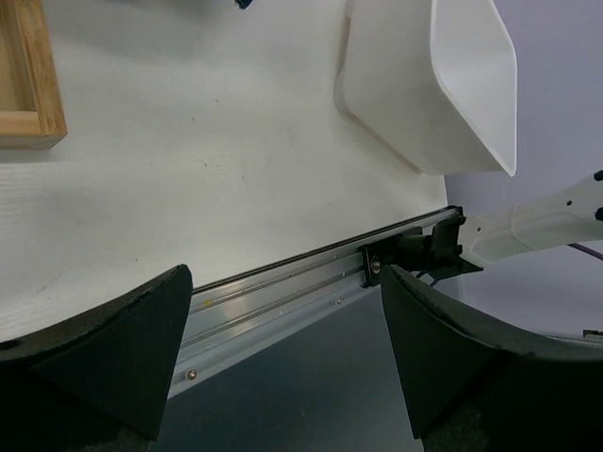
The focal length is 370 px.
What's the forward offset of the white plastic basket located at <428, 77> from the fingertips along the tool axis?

337 mm

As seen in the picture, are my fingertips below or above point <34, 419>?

Above

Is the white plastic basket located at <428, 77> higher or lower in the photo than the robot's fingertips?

Higher

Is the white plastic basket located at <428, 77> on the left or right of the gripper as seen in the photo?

Right

